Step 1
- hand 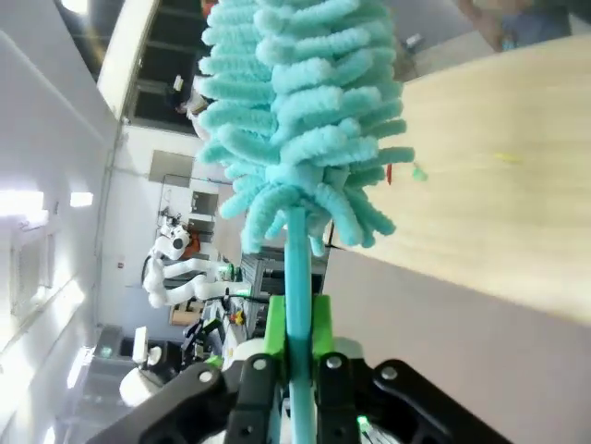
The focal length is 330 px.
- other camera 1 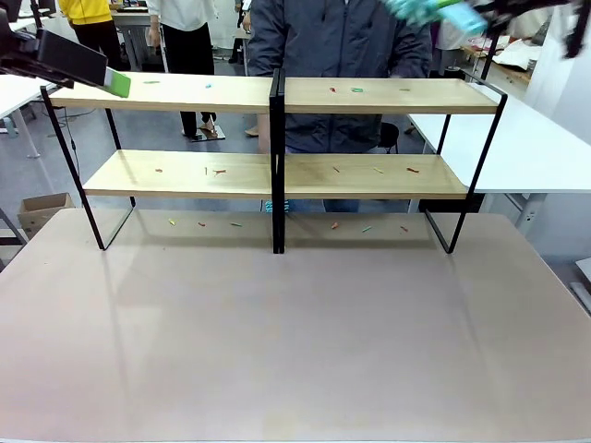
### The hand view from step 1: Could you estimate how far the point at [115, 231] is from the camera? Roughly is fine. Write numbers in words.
Five hundred forty-nine centimetres

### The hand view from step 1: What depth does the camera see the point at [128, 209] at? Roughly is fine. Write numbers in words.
Five hundred fifty-seven centimetres

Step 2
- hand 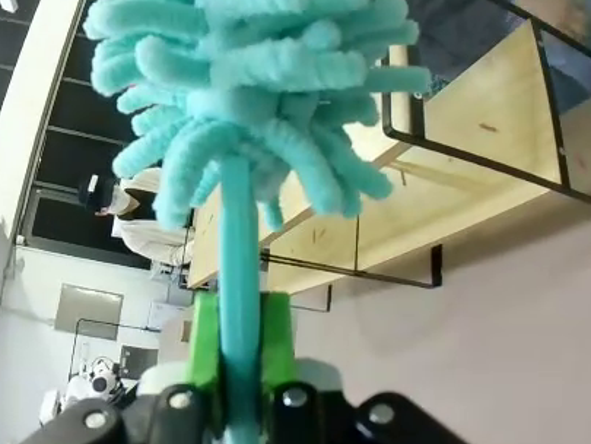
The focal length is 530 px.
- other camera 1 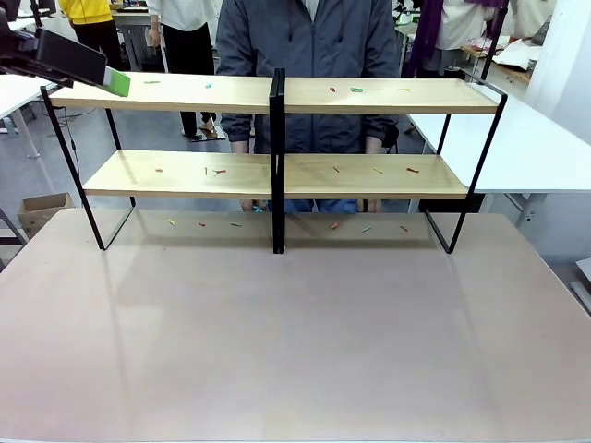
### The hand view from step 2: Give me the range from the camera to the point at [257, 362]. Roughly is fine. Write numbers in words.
Twelve centimetres

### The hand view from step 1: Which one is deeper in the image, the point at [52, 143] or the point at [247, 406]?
The point at [52, 143]

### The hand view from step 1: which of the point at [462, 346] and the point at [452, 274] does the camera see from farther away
The point at [462, 346]

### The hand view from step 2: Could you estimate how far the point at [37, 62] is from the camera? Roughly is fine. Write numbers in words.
Five hundred thirty-nine centimetres

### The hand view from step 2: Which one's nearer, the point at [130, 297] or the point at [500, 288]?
The point at [500, 288]

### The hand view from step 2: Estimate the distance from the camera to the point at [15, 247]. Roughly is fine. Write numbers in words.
Five hundred eighty-three centimetres

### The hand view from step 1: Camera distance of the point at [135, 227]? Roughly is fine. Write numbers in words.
Five hundred sixty-three centimetres

